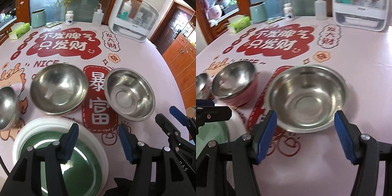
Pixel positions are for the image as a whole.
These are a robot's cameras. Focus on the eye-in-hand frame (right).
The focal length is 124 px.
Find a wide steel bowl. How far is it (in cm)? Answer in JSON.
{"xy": [307, 96], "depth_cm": 26.9}
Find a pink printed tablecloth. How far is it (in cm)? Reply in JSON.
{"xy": [376, 72], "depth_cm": 30.2}
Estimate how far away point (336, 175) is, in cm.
15.1
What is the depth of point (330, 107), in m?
0.243
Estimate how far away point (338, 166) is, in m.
0.162
